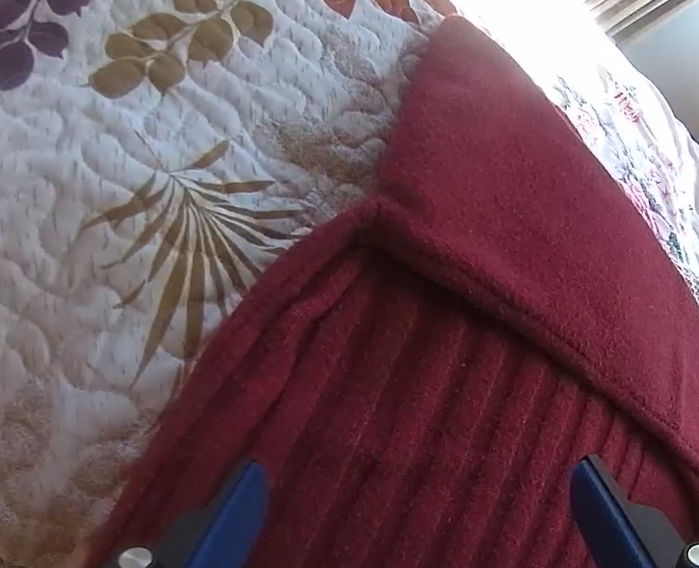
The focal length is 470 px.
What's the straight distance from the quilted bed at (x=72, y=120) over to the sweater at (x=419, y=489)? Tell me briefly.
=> That's roughly 7.8 inches.
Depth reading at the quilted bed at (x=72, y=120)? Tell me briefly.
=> Its depth is about 6.2 inches.
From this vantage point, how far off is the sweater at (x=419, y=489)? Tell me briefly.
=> The camera is 6.6 inches from the sweater at (x=419, y=489).
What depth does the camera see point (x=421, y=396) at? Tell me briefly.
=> 7.0 inches or so.
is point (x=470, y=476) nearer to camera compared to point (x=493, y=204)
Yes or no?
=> Yes.
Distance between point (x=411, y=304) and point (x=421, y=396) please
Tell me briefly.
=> Best guess: 1.5 inches.
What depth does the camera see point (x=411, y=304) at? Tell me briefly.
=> 7.5 inches or so.
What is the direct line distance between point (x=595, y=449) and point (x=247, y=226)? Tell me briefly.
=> Just about 7.7 inches.
